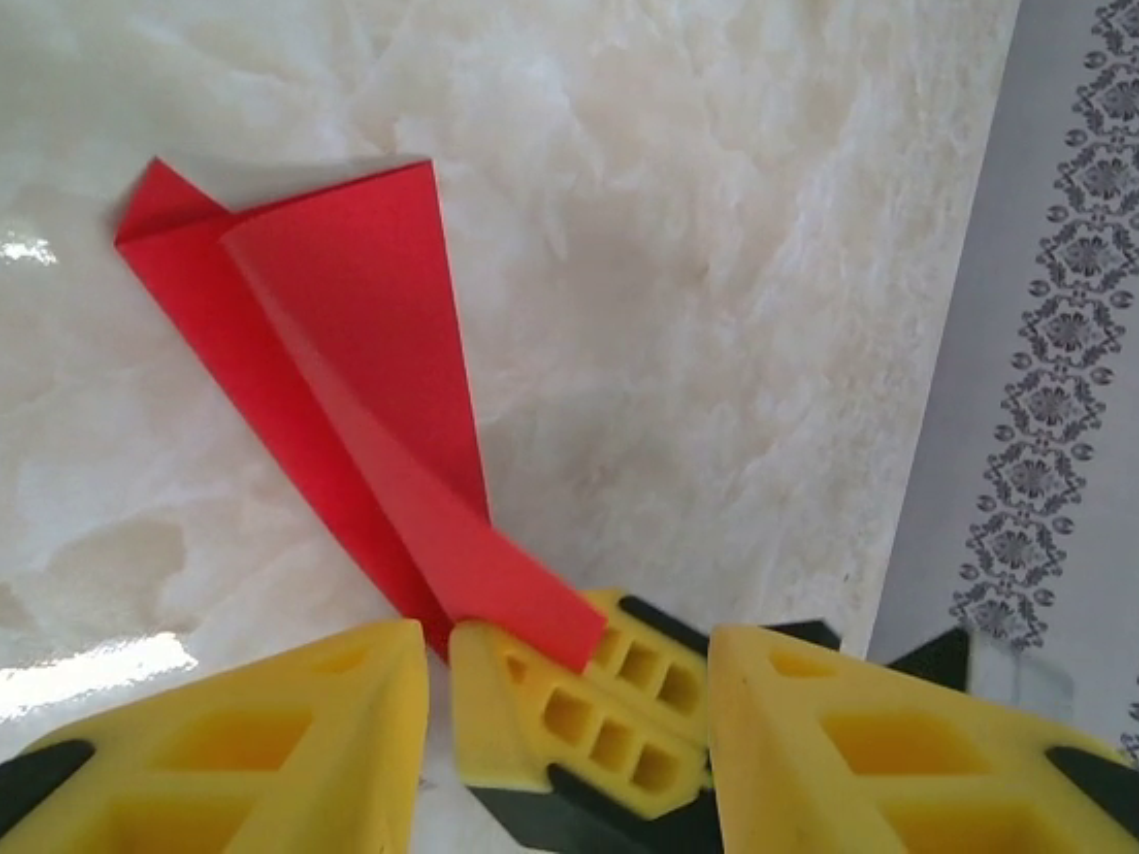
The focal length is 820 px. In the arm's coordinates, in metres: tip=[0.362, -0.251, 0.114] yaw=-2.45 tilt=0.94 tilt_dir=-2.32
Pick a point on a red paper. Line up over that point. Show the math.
Red paper: pixel (312, 298)
Spot straight below the gripper: (128, 432)
Error right in the picture: about 0.042 m
Error up in the picture: about 0.017 m
Picture right, in the arm's axes = (cos(yaw), sin(yaw)) = (cos(-2.45), sin(-2.45)) = (-0.770, -0.638)
Picture up, in the arm's axes = (-sin(yaw), cos(yaw)) = (0.638, -0.770)
Move = error right * picture right + error up * picture up = 0.042 * (-0.770, -0.638) + 0.017 * (0.638, -0.770) = (-0.021, -0.040) m
New position = tip + move = (0.362, -0.251) + (-0.021, -0.040) = (0.341, -0.291) m
Length of the move = sqrt((-0.021)^2 + (-0.040)^2) = 0.045 m
Lined up before moving (within 0.02 m)? 0.045 >= 0.02, so no
